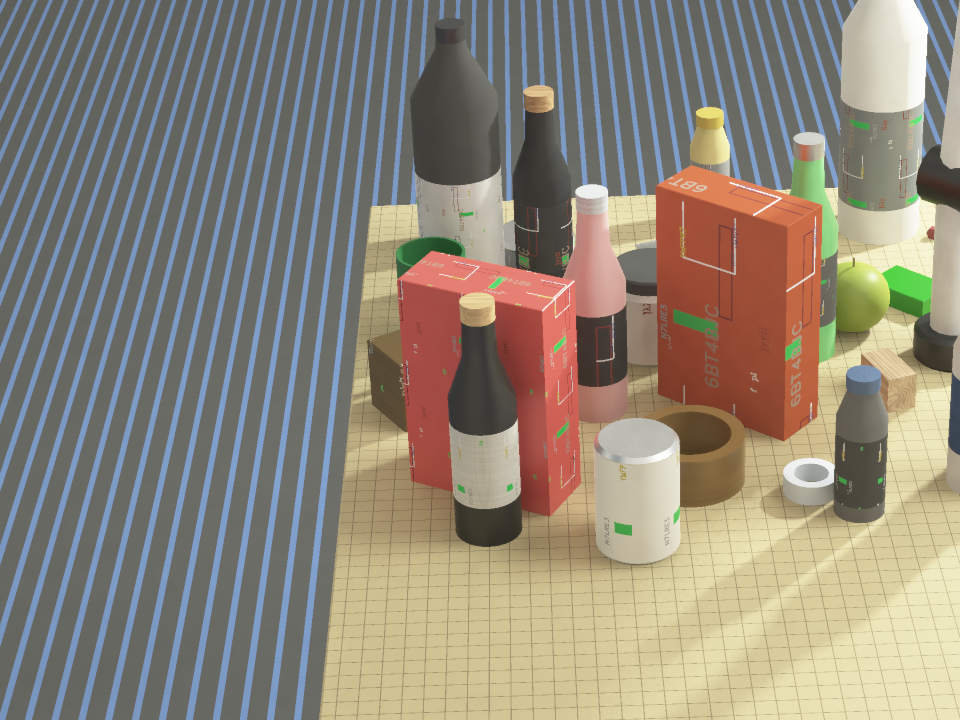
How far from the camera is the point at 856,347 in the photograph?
2.443 meters

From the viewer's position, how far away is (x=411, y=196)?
457.0cm

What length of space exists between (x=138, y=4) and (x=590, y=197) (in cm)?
345.1

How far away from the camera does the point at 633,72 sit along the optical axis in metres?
5.039

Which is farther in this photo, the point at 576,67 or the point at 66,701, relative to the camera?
the point at 576,67

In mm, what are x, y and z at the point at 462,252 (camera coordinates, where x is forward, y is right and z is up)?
(2442, -18, 107)

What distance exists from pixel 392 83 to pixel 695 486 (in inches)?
116.60

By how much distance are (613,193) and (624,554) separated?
2.474m

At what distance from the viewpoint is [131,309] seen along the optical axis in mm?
4227

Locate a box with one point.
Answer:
(524, 357)

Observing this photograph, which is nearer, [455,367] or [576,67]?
[455,367]

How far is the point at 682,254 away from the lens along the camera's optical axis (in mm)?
2281

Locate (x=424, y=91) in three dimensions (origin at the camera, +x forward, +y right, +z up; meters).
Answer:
(2.428, -0.055, 0.267)

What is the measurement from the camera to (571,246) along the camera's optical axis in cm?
253.4

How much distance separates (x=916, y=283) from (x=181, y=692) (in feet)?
4.094

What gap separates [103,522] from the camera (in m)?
3.637

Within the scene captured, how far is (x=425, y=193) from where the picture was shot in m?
2.474
